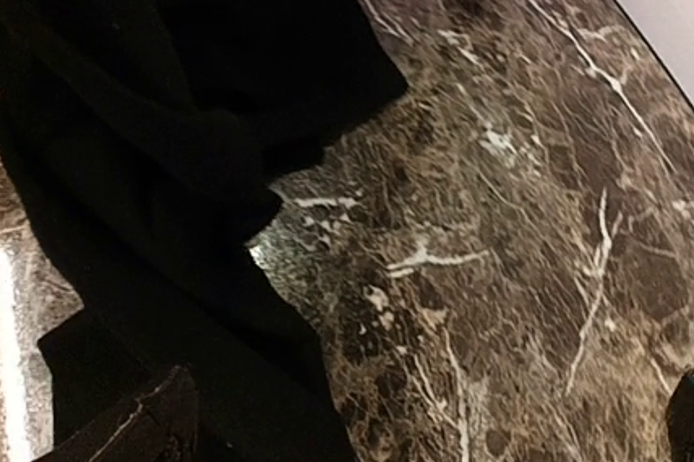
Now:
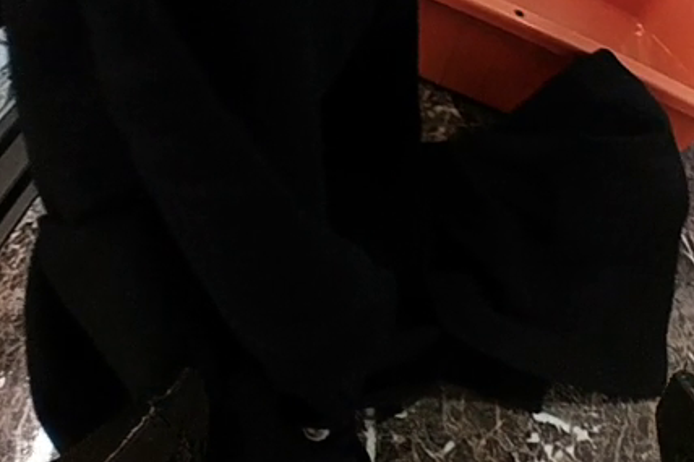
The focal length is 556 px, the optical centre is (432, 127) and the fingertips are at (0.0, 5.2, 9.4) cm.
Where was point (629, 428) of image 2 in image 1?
[389, 181]
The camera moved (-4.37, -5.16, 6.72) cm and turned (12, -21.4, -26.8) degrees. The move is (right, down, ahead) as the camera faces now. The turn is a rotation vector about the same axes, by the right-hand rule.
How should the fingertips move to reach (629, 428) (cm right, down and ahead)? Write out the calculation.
In image 1: (389, 181)
Lens distortion: too large to triangulate
Estimated depth: about 27.7 cm
Right of the camera: about 11.5 cm
Down from the camera: about 17.5 cm
Offset = (right, down, depth) - fingertips = (11.5, 17.5, 27.7) - (0.0, 5.2, 9.4) = (11.5, 12.3, 18.3) cm
Would the fingertips close on that exact spot? no
